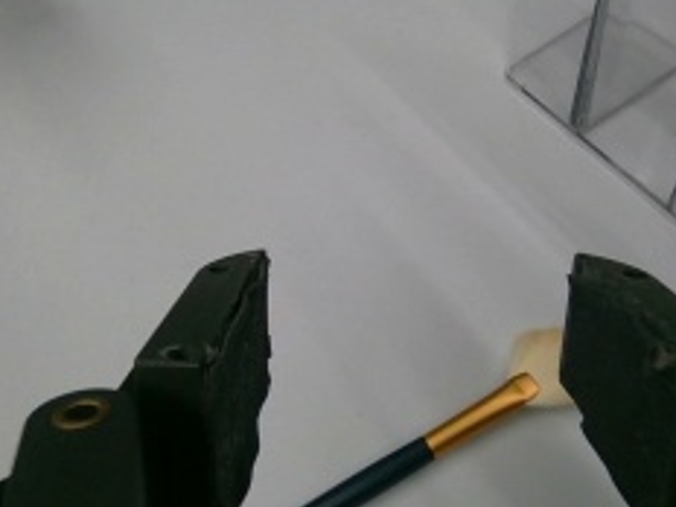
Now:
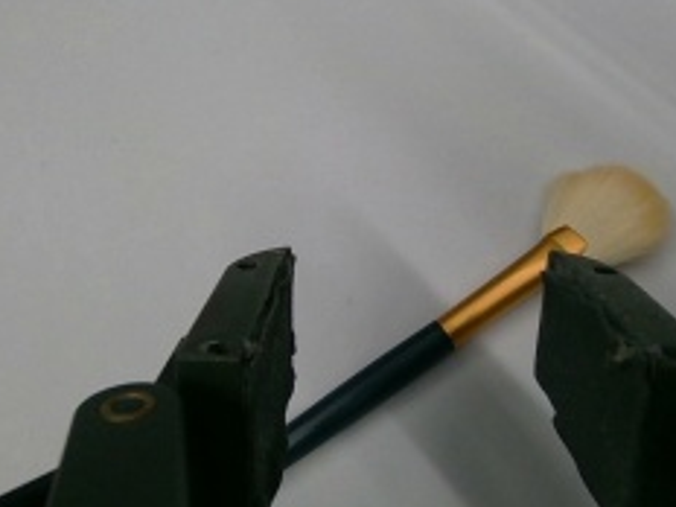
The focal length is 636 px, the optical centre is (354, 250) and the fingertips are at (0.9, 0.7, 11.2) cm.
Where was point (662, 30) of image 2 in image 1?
[613, 225]
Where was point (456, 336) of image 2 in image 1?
[437, 450]
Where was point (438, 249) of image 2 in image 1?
[421, 385]
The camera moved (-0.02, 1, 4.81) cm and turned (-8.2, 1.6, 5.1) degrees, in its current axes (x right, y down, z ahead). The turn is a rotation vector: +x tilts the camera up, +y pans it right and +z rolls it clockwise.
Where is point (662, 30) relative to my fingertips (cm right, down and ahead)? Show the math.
Match in image 1: (613, 225)
Lens distortion: small
With the camera's turn undone = (613, 225) rotated by (8.2, -1.6, -5.1) degrees = (590, 111)
Parallax in y = 111 - 30 = 81 px
Pixels from centre = 111 - 250 = -139 px
Depth = (focal length * move down - pixels from centre * move ahead) / parallax = (636 * 1 - (-139) * 4.81) / 81 = (636 - (-668.59)) / 81 = 1304.59 / 81 = 16.1 cm
Right of the camera = (x - centre x) * depth / focal length = (662 - 354) * 16.1 / 636 = 7.8 cm
Down from the camera = (y - centre y) * depth / focal length = (30 - 250) * 16.1 / 636 = -5.6 cm
Offset = (right, down, depth) - fingertips = (7.8, -5.6, 16.1) - (0.9, 0.7, 11.2) = (6.9, -6.3, 4.9) cm
Would the fingertips close on that exact spot? no
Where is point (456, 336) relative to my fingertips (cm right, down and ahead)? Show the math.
Match in image 1: (437, 450)
Lens distortion: small
With the camera's turn undone = (437, 450) rotated by (8.2, -1.6, -5.1) degrees = (429, 346)
Parallax in x = 429 - 456 = -27 px
Pixels from centre = 429 - 354 = 75 px
Depth = (focal length * move right - pixels from centre * move ahead) / parallax = (636 * (-0.02) - 75 * 4.81) / (-27) = (-12.72 - 360.75) / (-27) = -373.47 / (-27) = 13.8 cm
Right of the camera = (x - centre x) * depth / focal length = (456 - 354) * 13.8 / 636 = 2.2 cm
Down from the camera = (y - centre y) * depth / focal length = (336 - 250) * 13.8 / 636 = 1.9 cm
Offset = (right, down, depth) - fingertips = (2.2, 1.9, 13.8) - (0.9, 0.7, 11.2) = (1.3, 1.2, 2.6) cm
Would the fingertips close on that exact spot? no
